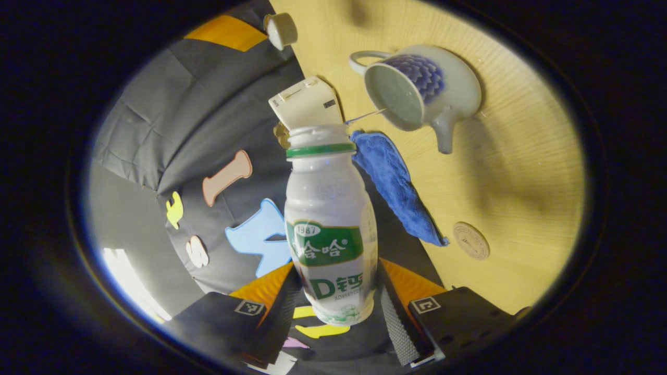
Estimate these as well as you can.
Distance of the stream @ <365, 115> relative to the blue cloth @ <396, 182>?
Roughly 0.199m.
Going by depth from the camera, is the spot at <330, 129> the nearer one relative to the stream @ <365, 115>? (yes/no)
yes
distance camera the blue cloth @ <396, 182>
0.395m.
What is the true 3D distance from the spot at <256, 155> to the spot at <384, 171>?
0.547m
Camera distance of the spot at <371, 271>?
It's roughly 0.108m from the lens.
Can you tell if the spot at <384, 171> is more than 1m away from the camera? (yes/no)
no
The spot at <368, 155> or the spot at <256, 155>: which one is farther away from the camera?
It would be the spot at <256, 155>.
How far off is the spot at <329, 176> from whoever took this picture?
The camera is 0.089m from the spot at <329, 176>.
